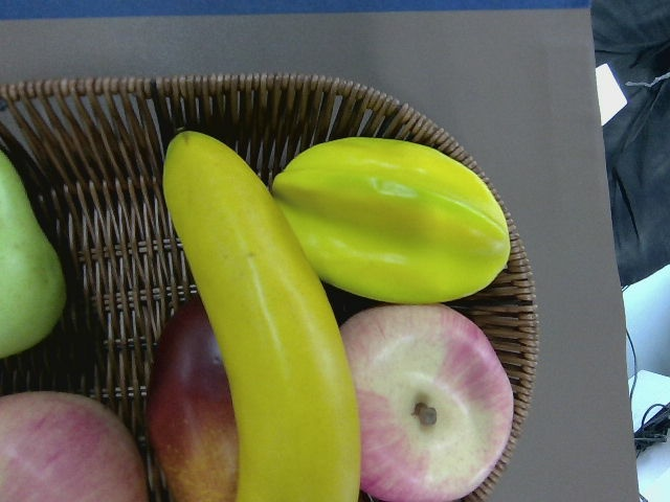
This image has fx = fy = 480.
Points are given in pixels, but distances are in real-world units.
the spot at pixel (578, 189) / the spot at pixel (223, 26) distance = 21.7 centimeters.
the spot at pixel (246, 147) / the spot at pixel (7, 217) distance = 10.0 centimeters.
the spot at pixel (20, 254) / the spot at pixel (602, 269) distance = 29.0 centimeters.
